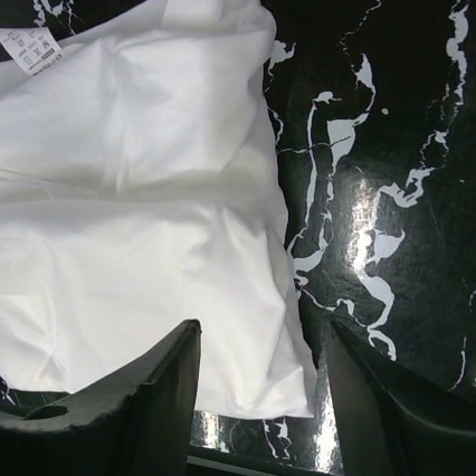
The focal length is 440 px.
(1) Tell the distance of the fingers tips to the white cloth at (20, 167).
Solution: 175 millimeters
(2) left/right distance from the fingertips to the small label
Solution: left by 108 millimeters
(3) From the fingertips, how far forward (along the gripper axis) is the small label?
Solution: 131 millimeters
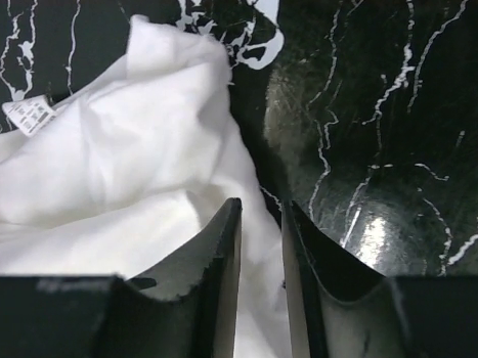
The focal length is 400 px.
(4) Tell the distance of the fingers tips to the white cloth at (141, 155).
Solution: 65 millimeters
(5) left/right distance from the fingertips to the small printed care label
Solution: left by 124 millimeters
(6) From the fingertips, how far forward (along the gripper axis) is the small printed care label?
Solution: 73 millimeters
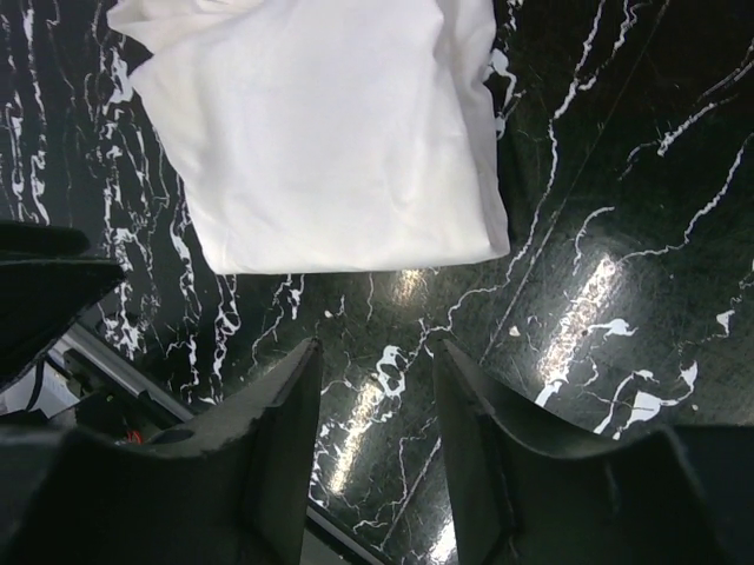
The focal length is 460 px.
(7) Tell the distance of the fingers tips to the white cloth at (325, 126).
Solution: 147 millimeters
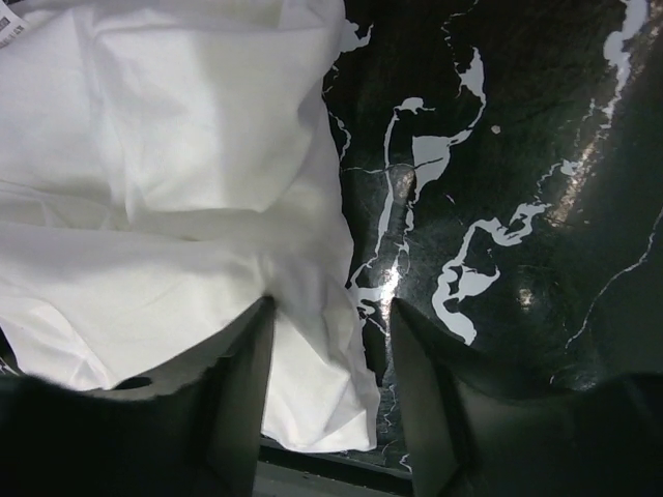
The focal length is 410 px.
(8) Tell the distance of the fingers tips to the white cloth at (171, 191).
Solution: 69 millimeters
